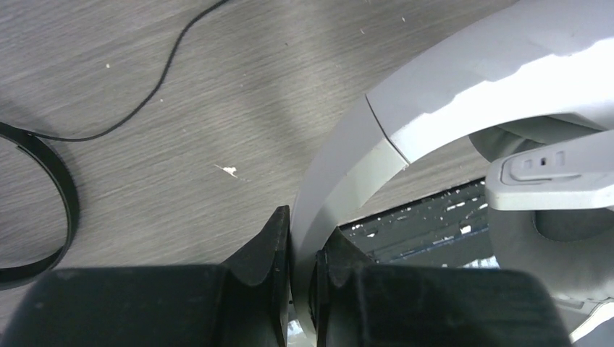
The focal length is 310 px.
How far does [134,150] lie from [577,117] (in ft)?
0.975

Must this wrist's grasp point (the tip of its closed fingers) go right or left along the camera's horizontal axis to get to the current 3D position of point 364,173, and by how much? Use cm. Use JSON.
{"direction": "right", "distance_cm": 1.7}

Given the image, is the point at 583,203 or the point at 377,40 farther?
the point at 377,40

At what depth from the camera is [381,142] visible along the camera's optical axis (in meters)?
0.075

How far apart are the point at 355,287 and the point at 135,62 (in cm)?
27.1

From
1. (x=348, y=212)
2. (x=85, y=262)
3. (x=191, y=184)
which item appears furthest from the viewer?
(x=85, y=262)

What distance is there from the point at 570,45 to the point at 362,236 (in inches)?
11.57

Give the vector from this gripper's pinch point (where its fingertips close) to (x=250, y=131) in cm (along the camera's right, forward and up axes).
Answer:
(-4.7, 13.0, 5.7)

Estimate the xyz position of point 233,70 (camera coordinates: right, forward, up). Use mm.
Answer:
(-60, 255, 86)

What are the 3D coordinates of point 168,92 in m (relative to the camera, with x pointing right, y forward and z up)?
(-0.115, 0.258, 0.069)

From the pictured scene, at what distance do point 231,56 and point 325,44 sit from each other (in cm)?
7.7

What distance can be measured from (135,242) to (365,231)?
0.239 m

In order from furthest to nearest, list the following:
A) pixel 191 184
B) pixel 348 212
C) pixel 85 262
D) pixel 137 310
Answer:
pixel 85 262
pixel 191 184
pixel 348 212
pixel 137 310

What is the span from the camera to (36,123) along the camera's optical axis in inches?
10.15

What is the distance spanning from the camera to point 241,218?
0.318 meters

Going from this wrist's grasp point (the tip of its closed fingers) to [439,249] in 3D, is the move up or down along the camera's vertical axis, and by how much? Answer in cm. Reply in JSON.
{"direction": "down", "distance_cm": 6.7}

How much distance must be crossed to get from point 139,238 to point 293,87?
21.8 centimetres

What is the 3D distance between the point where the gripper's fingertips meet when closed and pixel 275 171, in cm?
15.3

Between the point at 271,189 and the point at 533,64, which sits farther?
the point at 271,189

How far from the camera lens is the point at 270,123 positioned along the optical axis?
278mm

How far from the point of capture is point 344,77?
0.267 m

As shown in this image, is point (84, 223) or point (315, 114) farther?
point (84, 223)

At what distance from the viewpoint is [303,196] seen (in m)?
0.093

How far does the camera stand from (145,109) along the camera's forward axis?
26.2 centimetres

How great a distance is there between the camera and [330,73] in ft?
0.866

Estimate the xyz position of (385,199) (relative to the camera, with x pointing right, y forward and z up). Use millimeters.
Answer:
(82, 324, -25)

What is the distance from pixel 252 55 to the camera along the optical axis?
0.252 m
